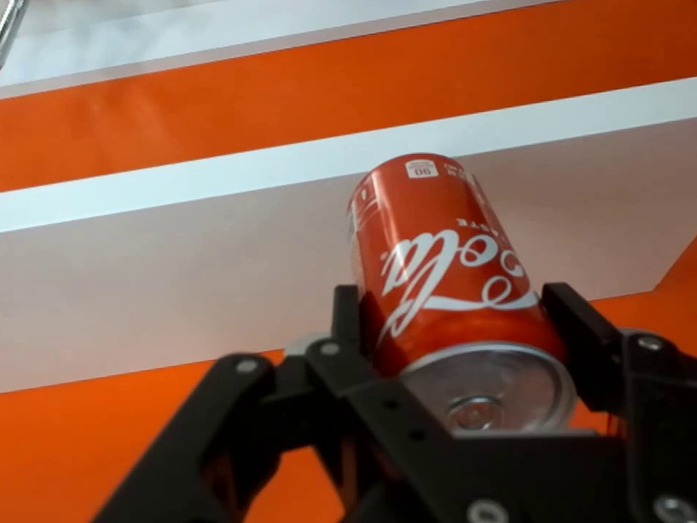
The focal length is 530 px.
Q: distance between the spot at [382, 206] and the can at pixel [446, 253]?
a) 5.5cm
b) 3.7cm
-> b)
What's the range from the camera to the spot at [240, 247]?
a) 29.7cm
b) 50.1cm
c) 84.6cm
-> a)
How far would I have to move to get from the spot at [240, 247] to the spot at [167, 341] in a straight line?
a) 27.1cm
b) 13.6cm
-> b)
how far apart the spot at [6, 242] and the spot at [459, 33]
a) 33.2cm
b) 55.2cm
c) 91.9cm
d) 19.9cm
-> b)
